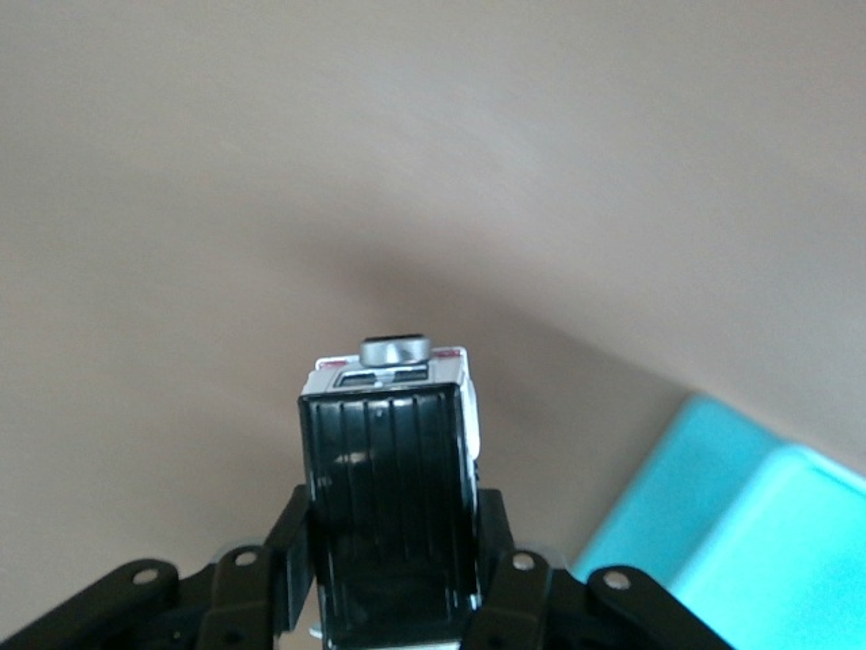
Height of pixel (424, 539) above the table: 8 inches
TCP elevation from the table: 7 inches
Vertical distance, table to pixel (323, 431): 8 inches
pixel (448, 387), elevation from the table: 8 inches
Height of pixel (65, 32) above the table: 0 inches
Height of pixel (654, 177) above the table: 0 inches
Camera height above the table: 13 inches
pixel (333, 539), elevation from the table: 8 inches
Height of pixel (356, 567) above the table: 8 inches
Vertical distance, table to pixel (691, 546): 3 inches
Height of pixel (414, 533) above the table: 8 inches
